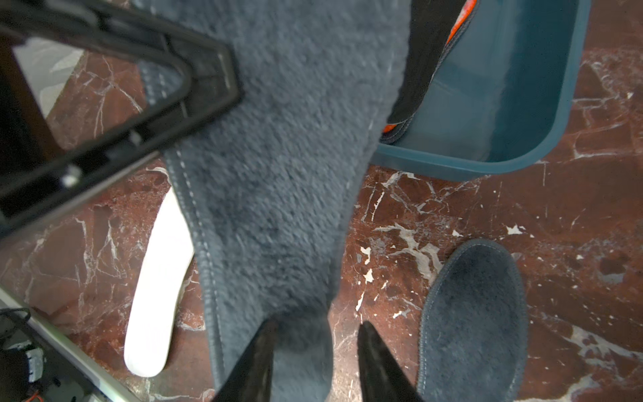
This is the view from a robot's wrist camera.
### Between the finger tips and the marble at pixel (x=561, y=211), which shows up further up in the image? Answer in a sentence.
In the image, the marble at pixel (x=561, y=211) appears further up.

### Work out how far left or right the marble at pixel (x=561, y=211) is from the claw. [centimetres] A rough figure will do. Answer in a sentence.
I need to move sideways to line up with the marble at pixel (x=561, y=211), and the move is 23 cm to the right.

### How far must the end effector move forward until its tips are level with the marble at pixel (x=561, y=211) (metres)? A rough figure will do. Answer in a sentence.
Depth-wise, along the approach, the marble at pixel (x=561, y=211) lies in front of the fingers by 0.12 m.

